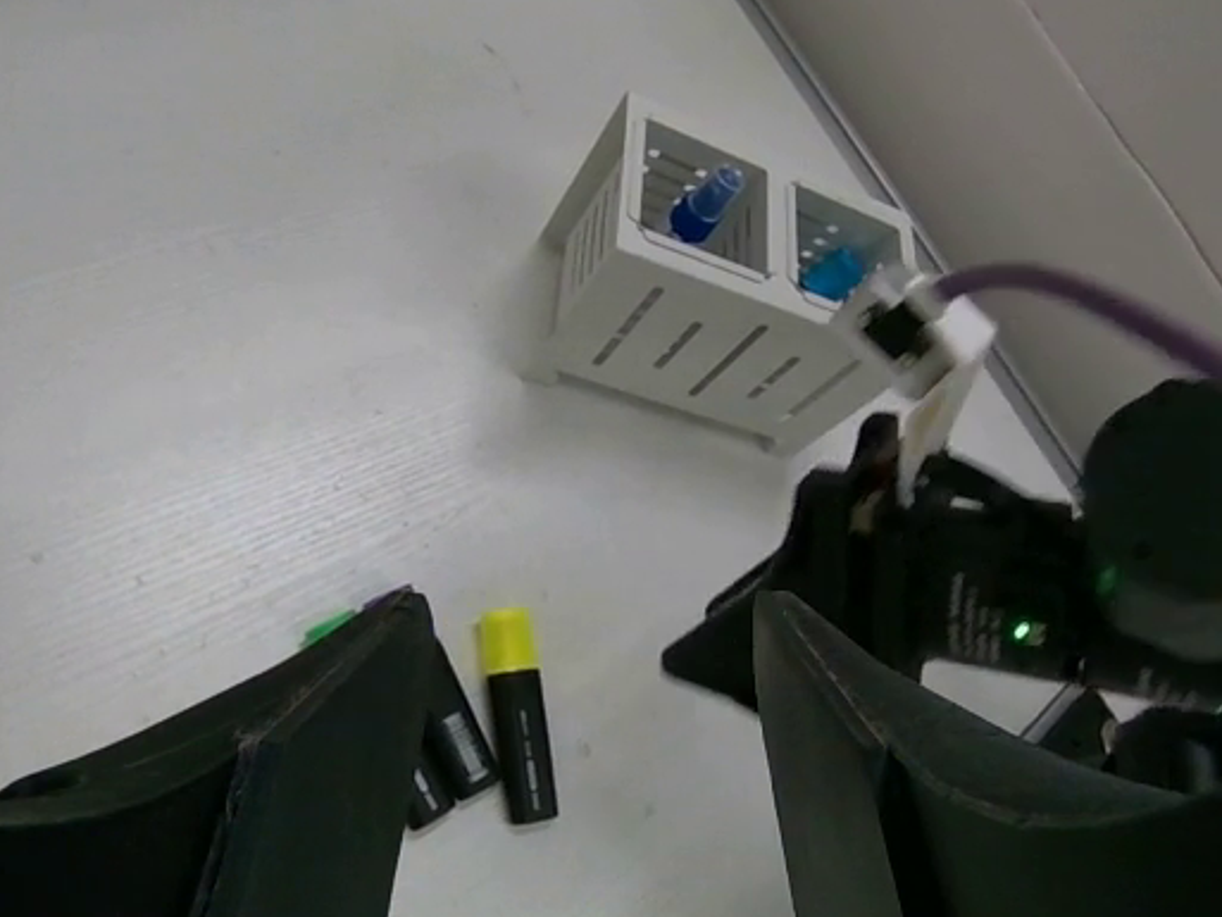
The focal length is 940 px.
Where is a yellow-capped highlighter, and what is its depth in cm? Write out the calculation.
Pixel: (510, 665)
Opposite edges: (502, 612), (535, 821)
Span in pixels = √((535 − 502)² + (821 − 612)²) = 212 px
Real span ≈ 10.2 cm
Distance = focal length × real span ÷ span in pixels = 940 × 10.2 ÷ 212 = 45.2 cm
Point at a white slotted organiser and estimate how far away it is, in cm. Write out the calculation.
Pixel: (706, 332)
Opposite edges: (685, 411), (761, 156)
Span in pixels = √((761 − 685)² + (411 − 156)²) = 266 px
Real span ≈ 14.9 cm
Distance = focal length × real span ÷ span in pixels = 940 × 14.9 ÷ 266 = 52.7 cm
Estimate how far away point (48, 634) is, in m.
0.391
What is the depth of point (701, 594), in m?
0.545
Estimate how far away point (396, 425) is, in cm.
49.7
